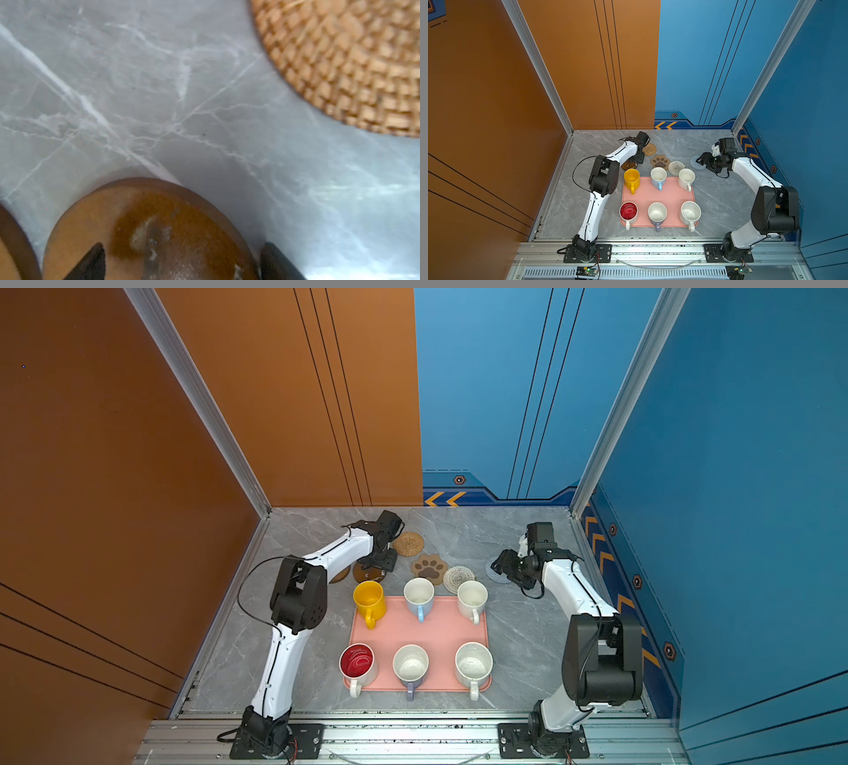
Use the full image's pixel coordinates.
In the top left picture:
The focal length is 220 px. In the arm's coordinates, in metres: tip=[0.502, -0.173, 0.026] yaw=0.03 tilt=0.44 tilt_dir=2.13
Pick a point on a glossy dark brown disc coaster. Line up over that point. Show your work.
Glossy dark brown disc coaster: at (169, 265)
Where the gripper would land: (181, 258)
Offset right in the picture ≈ -0.004 m
Offset up in the picture ≈ -0.001 m
Picture right, in the arm's axes = (cos(yaw), sin(yaw)) = (cos(0.03), sin(0.03)) = (1.000, 0.030)
Picture up, in the arm's axes = (-sin(yaw), cos(yaw)) = (-0.030, 1.000)
Move = offset right × picture right + offset up × picture up = -0.004 × (1.000, 0.030) + (-0.001) × (-0.030, 1.000) = (-0.004, -0.001) m
Goal = tip + move = (0.502, -0.173) + (-0.004, -0.001) = (0.498, -0.174) m
Length of the move = √((-0.004)² + (-0.001)²) = 0.004 m
Lined up already (within 0.02 m)? 0.004 < 0.02, so yes
